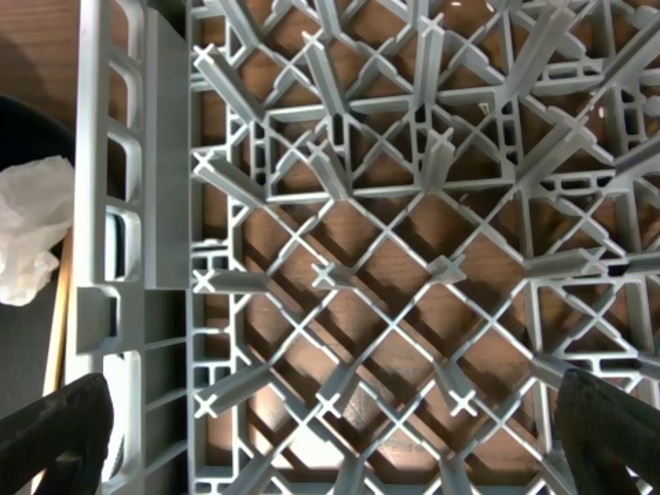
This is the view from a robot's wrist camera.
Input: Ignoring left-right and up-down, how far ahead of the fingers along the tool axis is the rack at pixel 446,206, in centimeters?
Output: ~18.5 cm
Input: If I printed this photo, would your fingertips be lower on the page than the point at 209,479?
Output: no
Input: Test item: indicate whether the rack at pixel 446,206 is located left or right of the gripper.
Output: right
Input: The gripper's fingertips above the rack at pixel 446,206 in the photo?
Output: no
